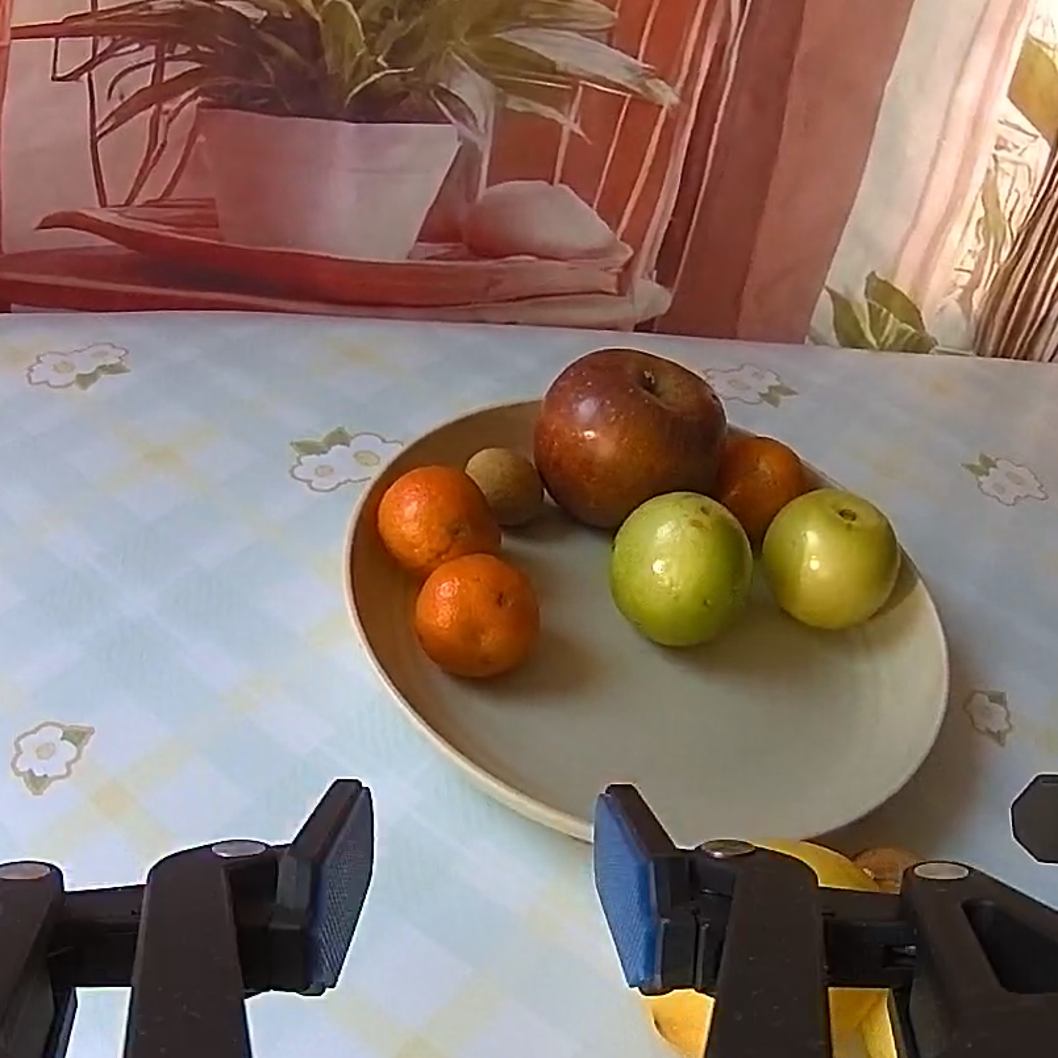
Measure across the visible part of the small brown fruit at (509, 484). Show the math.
True size ≈ 2.9 cm
Edge pixels: (486, 448), (533, 520)
Apparent size = sqrt((533 - 486)^2 + (520 - 448)^2) = 86 px
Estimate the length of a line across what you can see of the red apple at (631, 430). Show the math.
True size ≈ 6.7 cm
Edge pixels: (535, 466), (718, 398)
Apparent size = sqrt((718 - 535)^2 + (466 - 398)^2) = 195 px
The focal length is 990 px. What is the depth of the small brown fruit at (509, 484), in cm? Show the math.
Distance = focal length * true size / apparent size = 990 * 2.9 / 86 = 33.4 cm
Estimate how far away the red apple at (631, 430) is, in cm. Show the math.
Distance = focal length * true size / apparent size = 990 * 6.7 / 195 = 34.0 cm
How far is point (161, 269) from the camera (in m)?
0.537
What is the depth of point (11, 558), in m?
0.311
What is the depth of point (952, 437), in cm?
44.7
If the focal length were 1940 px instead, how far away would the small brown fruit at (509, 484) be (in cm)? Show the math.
Distance = focal length * true size / apparent size = 1940 * 2.9 / 86 = 65.4 cm
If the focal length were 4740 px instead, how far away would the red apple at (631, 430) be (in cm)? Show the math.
Distance = focal length * true size / apparent size = 4740 * 6.7 / 195 = 162.9 cm
